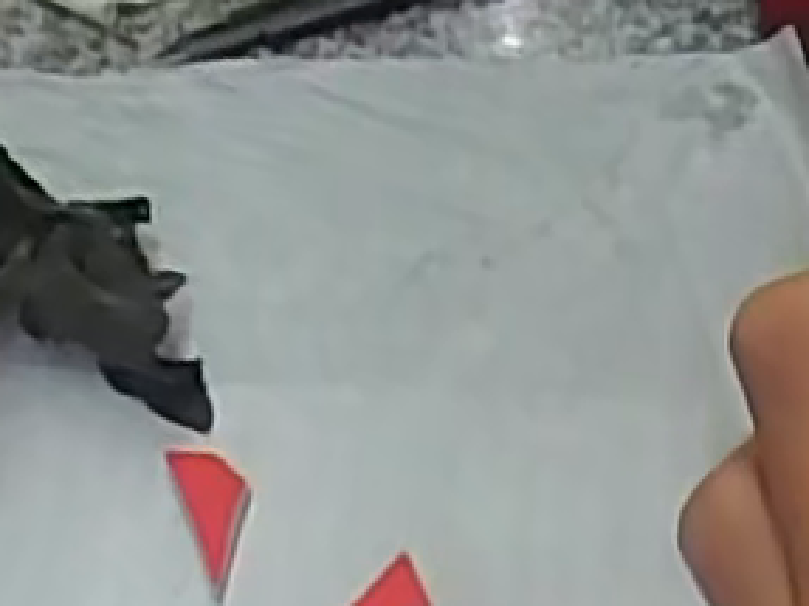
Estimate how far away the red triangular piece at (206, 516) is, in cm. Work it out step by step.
Edge pixels: (167, 451), (220, 601)
Physical span ≈ 3.6 cm
Span in pixels = √((220 − 167)² + (601 − 451)²) = 159 px
Focal length ≈ 1810 px
Depth = focal length × physical span / span in pixels = 1810 × 3.6 / 159 = 41.0 cm
